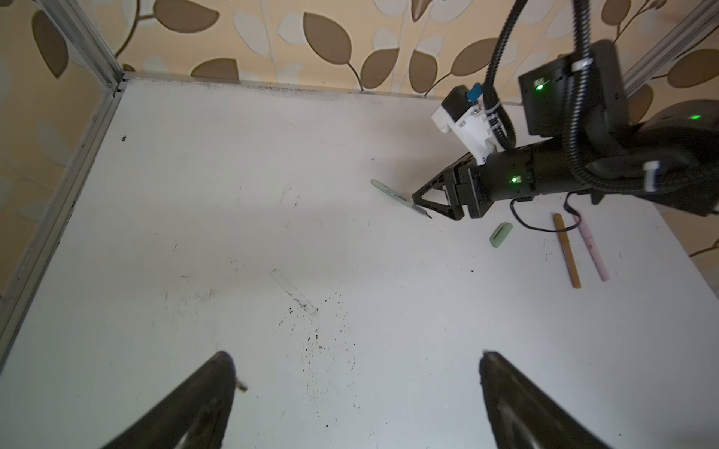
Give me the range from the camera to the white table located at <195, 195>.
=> 40.0 centimetres
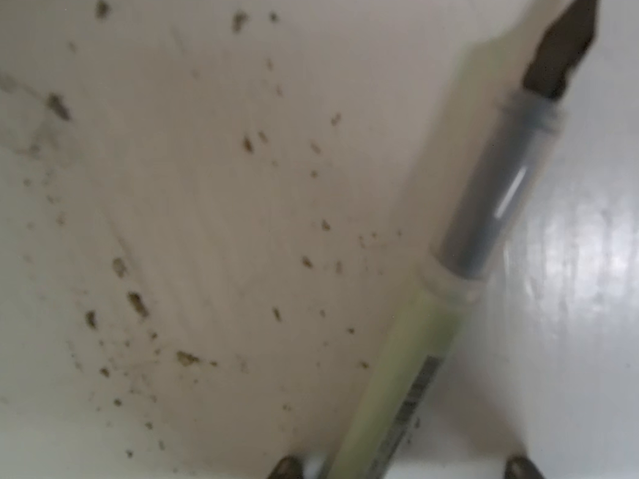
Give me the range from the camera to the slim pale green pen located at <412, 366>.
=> 7.4 centimetres
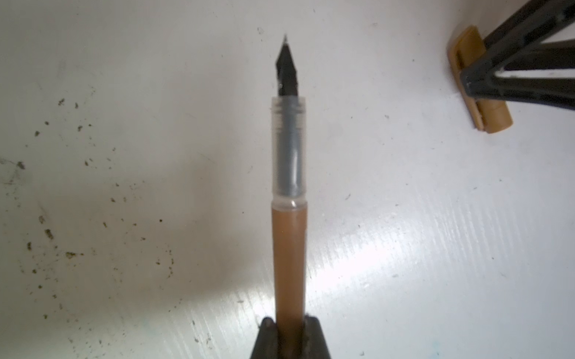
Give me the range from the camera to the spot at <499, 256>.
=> 15.4 centimetres
